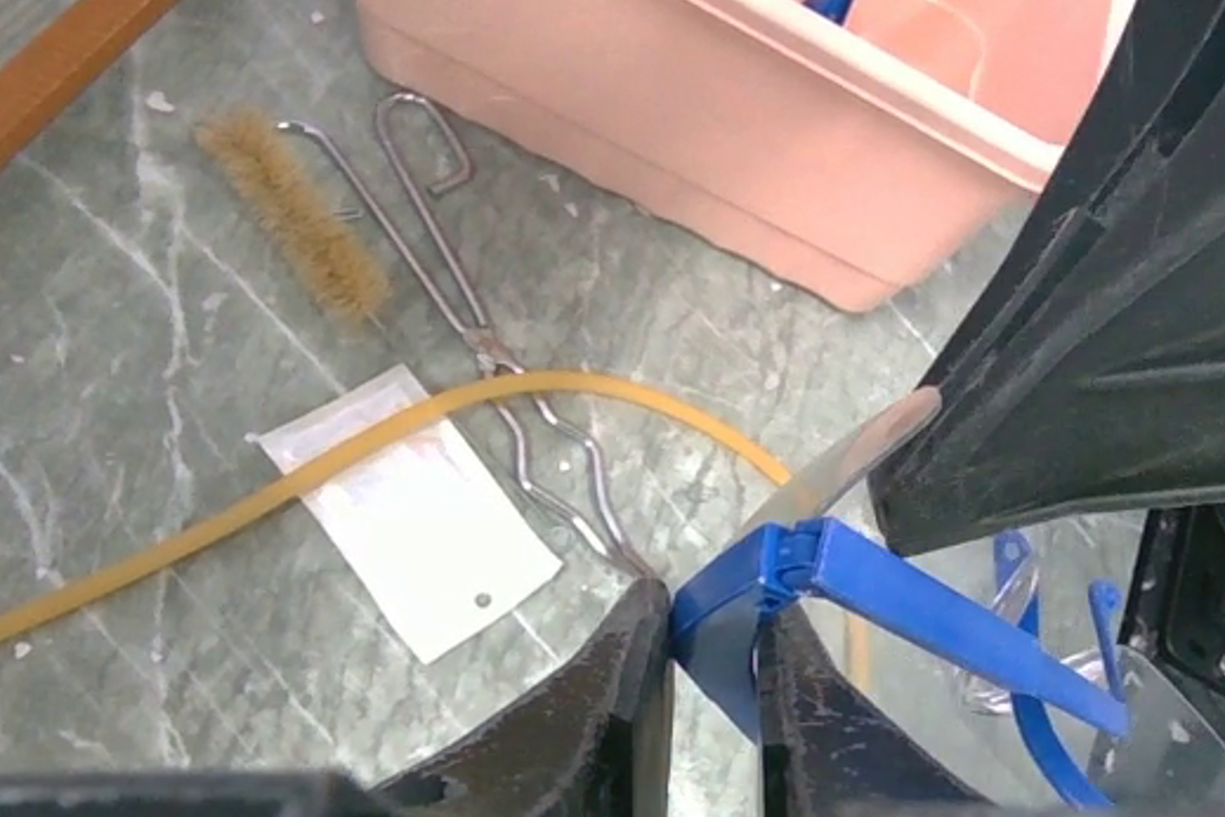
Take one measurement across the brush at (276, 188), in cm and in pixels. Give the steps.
Physical size ≈ 9.7 cm
Opposite edges: (222, 116), (371, 315)
Size in pixels = √((371 - 222)² + (315 - 116)²) = 249 px
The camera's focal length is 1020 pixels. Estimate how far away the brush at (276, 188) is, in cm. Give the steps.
Distance from the camera = focal length · physical size / size in pixels = 1020 · 9.7 / 249 = 39.7 cm
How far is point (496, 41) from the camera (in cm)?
37.0
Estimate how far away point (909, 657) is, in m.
0.417
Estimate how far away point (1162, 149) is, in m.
0.130
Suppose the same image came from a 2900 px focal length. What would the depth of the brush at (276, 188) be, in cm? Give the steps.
Distance from the camera = focal length · physical size / size in pixels = 2900 · 9.7 / 249 = 113.0 cm
